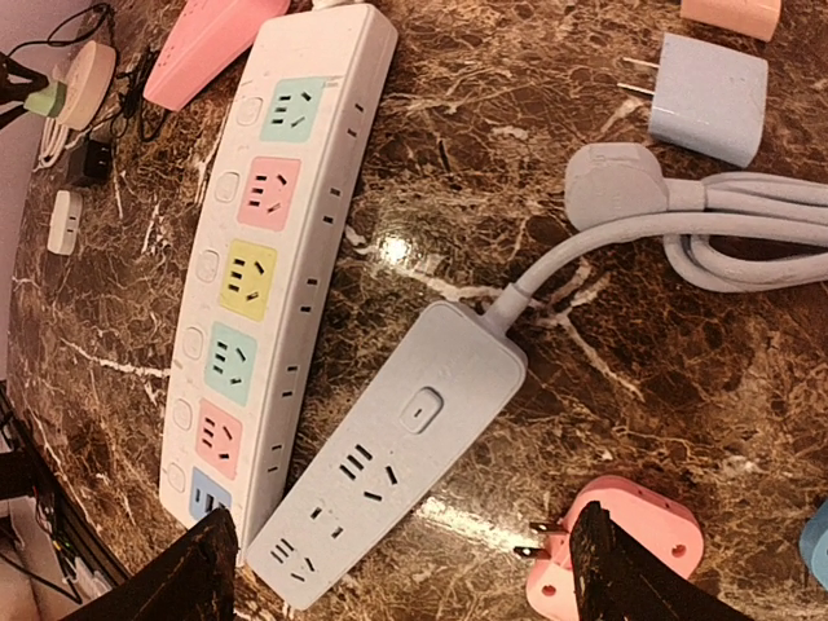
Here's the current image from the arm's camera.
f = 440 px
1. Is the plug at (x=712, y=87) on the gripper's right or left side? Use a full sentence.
Relative to the end effector, the plug at (x=712, y=87) falls on the right.
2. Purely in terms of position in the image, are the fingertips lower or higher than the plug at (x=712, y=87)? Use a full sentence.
In the image, the fingertips appear lower than the plug at (x=712, y=87).
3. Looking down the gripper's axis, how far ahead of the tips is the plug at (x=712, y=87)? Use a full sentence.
The fingertips would come level with the plug at (x=712, y=87) after a forward move of 7.6 centimetres.
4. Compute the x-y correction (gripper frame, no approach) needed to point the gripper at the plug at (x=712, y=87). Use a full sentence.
Aligning the claw with the plug at (x=712, y=87) in gripper coordinates takes 10.8 centimetres right and 10.8 centimetres up.
